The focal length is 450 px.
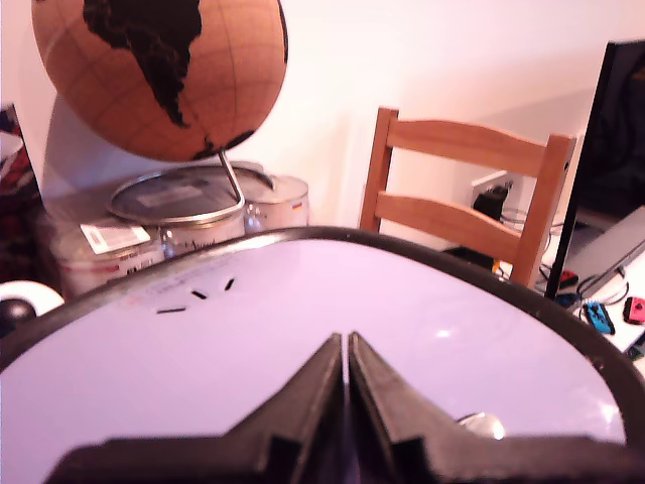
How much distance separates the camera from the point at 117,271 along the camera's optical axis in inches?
16.77

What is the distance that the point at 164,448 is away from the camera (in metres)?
0.06

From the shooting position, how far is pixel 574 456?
5.3 cm

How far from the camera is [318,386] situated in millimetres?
97

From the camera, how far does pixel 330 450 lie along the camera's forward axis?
0.334ft

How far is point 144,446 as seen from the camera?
0.06 m

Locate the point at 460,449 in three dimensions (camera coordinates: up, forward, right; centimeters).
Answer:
(-2.5, 5.5, 1.6)

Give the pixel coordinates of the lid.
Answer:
(179,195)

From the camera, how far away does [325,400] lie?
0.306 ft

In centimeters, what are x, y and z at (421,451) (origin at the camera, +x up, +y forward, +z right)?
(-2.6, 5.7, 1.2)

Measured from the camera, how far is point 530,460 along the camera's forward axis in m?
0.05
